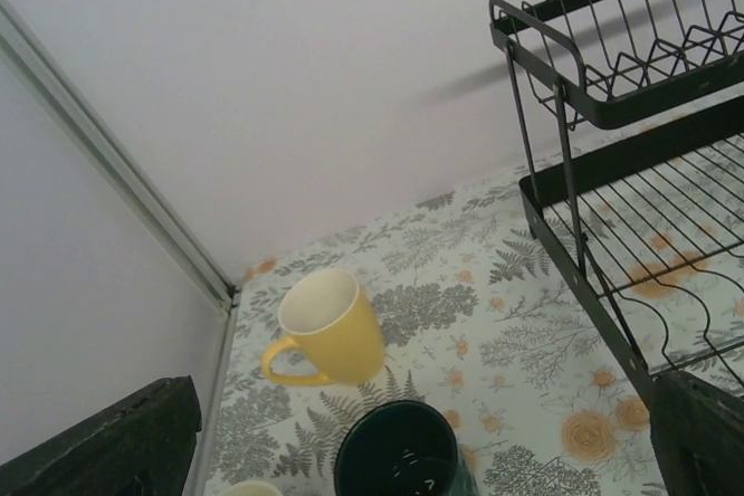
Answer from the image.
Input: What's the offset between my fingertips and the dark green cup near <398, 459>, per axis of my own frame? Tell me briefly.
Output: Looks like 1.5 cm left, 24.9 cm down and 18.9 cm forward.
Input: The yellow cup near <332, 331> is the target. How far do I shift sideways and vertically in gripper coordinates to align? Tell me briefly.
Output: You'd move 7.5 cm left and 18.8 cm down.
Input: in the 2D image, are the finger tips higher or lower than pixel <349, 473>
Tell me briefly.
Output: The finger tips are higher in the 2D image.
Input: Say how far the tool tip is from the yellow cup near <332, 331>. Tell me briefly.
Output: roughly 33.7 cm
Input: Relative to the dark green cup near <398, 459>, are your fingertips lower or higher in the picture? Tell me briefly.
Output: In the picture, the fingertips appear higher than the dark green cup near <398, 459>.
